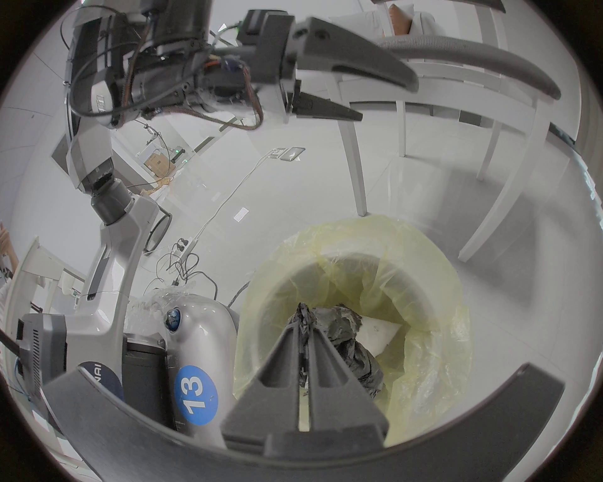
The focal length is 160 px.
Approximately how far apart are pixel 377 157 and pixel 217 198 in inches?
39.84

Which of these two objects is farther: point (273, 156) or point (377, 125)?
point (273, 156)

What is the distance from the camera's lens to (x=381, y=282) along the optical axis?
0.174 m

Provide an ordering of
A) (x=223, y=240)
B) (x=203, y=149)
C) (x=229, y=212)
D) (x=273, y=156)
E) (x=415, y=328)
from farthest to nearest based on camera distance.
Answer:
(x=203, y=149) > (x=273, y=156) > (x=229, y=212) > (x=223, y=240) > (x=415, y=328)

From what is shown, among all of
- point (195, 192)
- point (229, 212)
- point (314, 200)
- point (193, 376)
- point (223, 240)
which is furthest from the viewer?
point (195, 192)

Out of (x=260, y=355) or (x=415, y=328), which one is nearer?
(x=415, y=328)

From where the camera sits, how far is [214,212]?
934 millimetres

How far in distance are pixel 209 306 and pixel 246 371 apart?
0.537 ft

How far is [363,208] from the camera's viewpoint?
19.35 inches

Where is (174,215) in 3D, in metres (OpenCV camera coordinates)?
(-1.194, -0.247, 1.292)

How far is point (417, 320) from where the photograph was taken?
0.461ft

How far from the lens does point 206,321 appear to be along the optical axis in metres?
0.249

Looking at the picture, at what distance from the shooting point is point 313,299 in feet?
0.784

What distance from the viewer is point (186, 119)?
2.338 m

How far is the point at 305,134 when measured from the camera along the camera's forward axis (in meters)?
1.036

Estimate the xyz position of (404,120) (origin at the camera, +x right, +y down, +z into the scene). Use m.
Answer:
(0.383, -0.452, 0.455)

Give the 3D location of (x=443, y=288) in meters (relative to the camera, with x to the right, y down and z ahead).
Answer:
(0.151, 0.049, 0.134)

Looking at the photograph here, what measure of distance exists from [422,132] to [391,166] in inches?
14.44

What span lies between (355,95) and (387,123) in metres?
0.819

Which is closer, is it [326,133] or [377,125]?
[377,125]

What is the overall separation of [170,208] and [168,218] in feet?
1.099

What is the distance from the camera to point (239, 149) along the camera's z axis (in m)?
1.464

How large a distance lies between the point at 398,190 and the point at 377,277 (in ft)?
1.552
